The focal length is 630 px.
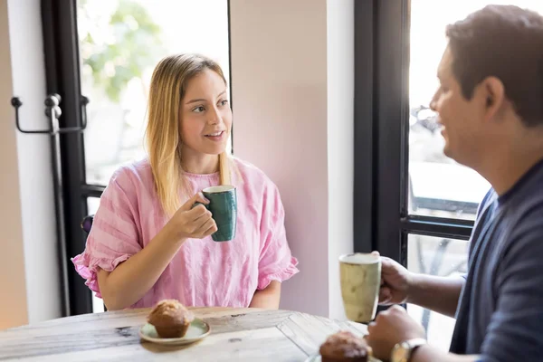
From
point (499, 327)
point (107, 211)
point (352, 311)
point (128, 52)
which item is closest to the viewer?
point (499, 327)

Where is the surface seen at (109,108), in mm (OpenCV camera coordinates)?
(-690, -311, 2709)

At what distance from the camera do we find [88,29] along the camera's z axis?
270 cm

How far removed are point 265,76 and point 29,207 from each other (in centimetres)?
132

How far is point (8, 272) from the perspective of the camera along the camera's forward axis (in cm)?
279

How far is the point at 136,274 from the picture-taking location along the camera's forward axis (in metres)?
1.72

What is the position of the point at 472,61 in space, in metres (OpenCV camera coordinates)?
(0.33, -0.20, 1.05)

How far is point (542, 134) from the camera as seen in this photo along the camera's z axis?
1.04 metres

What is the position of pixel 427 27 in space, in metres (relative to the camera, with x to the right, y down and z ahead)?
(0.47, -0.46, 1.90)

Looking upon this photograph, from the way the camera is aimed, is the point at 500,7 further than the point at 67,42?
No

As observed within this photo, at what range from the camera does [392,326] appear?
45.8 inches

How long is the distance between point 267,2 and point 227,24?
34cm

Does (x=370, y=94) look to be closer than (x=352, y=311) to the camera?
No

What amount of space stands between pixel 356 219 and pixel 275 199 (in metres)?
0.29

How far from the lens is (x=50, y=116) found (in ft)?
8.33

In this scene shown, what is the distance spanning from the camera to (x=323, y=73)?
6.17 ft

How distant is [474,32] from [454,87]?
0.32 feet

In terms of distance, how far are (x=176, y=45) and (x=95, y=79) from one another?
18.7 inches

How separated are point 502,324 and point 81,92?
2251 mm

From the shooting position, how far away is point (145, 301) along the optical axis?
1.84m

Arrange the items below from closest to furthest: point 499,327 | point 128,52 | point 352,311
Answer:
point 499,327, point 352,311, point 128,52

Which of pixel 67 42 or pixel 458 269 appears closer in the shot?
pixel 458 269

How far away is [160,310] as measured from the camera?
55.3 inches
